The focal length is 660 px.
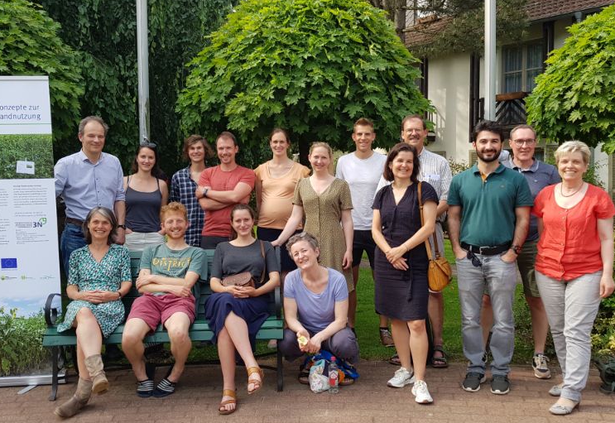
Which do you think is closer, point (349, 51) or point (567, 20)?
point (349, 51)

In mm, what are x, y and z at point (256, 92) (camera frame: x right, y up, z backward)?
(-512, 1189, -6608)

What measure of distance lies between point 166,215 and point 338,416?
6.77 feet

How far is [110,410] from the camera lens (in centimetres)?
467

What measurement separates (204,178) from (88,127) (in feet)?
3.61

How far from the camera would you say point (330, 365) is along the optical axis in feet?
16.5

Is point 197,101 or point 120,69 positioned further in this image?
point 120,69

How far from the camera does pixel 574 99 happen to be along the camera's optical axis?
6.24m

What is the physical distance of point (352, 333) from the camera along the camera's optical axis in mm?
5072

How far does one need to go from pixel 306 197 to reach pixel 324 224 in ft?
0.90

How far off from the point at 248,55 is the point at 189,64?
122cm

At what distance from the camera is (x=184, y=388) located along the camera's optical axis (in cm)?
512

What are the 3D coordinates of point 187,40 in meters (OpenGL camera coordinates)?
(-1.74, 2.48, -9.63)

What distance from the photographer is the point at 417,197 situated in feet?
16.3

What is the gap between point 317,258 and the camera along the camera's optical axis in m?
5.27

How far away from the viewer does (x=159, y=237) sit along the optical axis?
19.4 ft

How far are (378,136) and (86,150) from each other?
9.61 ft

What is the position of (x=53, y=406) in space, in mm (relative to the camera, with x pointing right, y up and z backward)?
(-1844, -1418, -4806)

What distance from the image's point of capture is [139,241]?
19.3ft

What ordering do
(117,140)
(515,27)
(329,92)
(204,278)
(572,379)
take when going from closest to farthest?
(572,379) → (204,278) → (329,92) → (117,140) → (515,27)

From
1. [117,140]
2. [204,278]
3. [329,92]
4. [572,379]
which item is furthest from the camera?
[117,140]

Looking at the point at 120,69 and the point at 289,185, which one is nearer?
the point at 289,185

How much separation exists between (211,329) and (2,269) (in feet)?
6.02
